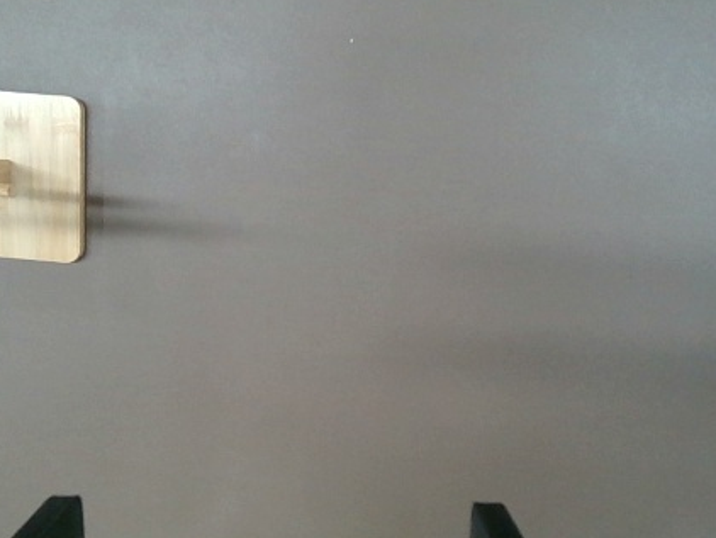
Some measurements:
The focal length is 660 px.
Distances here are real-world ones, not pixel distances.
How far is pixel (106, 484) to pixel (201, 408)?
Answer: 5.5in.
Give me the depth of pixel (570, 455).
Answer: 27.9in.
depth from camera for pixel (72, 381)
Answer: 26.4in.
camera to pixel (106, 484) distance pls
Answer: 27.3in.
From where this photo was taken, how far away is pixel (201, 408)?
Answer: 26.9in.
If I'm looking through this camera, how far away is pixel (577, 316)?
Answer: 26.8in.
